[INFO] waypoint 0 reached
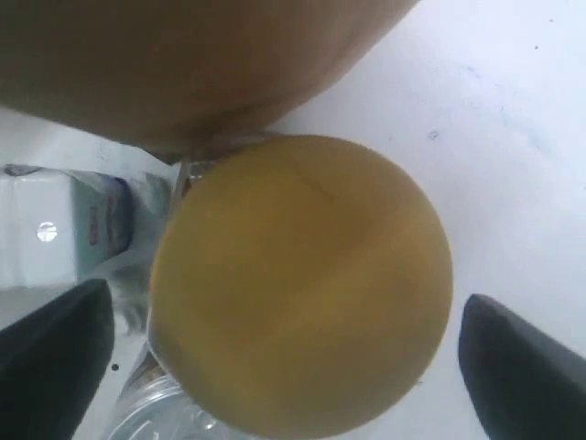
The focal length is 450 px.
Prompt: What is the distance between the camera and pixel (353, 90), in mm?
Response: About 292 millimetres

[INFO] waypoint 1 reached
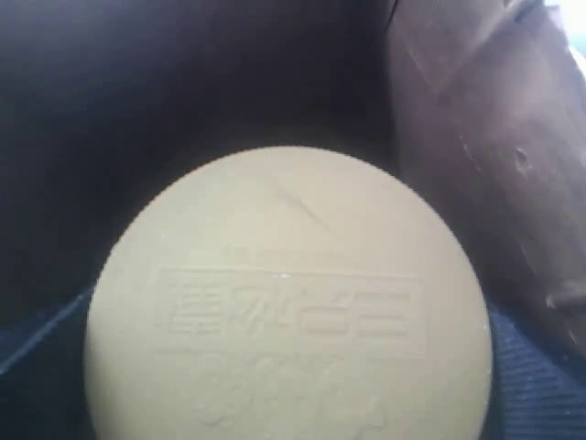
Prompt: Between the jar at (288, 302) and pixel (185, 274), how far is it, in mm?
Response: About 19 millimetres

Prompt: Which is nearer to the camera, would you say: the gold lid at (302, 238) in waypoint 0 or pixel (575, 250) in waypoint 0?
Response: The gold lid at (302, 238) in waypoint 0

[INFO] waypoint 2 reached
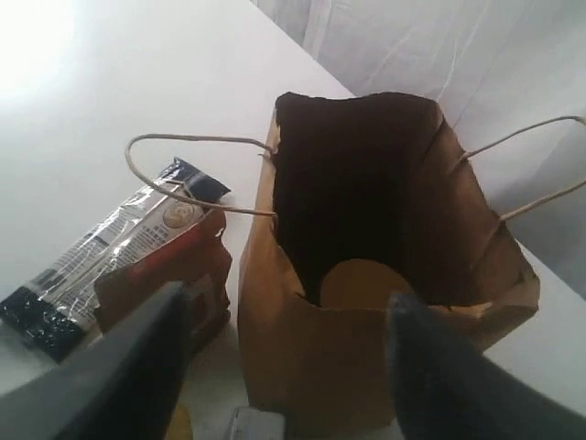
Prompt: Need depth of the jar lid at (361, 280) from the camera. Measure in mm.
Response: About 405 millimetres

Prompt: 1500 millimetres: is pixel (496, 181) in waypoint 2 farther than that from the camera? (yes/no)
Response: No

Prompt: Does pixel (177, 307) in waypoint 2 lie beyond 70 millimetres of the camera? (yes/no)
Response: Yes

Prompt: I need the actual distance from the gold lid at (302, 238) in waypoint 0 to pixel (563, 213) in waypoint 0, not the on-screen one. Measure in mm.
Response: About 260 millimetres

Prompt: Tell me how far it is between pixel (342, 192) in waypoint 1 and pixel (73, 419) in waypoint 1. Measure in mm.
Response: About 58 millimetres

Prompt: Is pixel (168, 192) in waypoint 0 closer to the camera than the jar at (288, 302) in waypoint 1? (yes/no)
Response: No

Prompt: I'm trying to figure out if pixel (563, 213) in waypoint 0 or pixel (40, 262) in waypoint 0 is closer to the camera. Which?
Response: Pixel (40, 262) in waypoint 0

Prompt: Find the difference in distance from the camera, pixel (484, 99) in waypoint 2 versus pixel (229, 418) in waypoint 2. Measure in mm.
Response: About 288 millimetres

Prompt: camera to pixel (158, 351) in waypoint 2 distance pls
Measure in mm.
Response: About 95 millimetres

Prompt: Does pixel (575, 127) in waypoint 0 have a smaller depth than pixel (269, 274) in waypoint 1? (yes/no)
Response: No

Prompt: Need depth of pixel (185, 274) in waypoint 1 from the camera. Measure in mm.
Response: About 79 millimetres

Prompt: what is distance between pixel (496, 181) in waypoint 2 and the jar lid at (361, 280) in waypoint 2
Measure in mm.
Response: About 461 millimetres

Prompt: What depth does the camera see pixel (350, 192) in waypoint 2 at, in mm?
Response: About 483 millimetres

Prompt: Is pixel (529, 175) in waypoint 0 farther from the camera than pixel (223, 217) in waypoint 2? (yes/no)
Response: No

